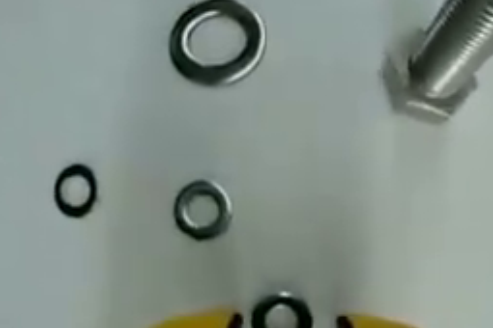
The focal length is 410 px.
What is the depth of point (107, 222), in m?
0.129
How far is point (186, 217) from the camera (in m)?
0.129
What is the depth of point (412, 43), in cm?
14.3
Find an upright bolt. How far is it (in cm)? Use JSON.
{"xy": [468, 33], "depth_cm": 9.1}
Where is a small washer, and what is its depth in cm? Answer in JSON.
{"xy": [202, 207], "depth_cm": 13.0}
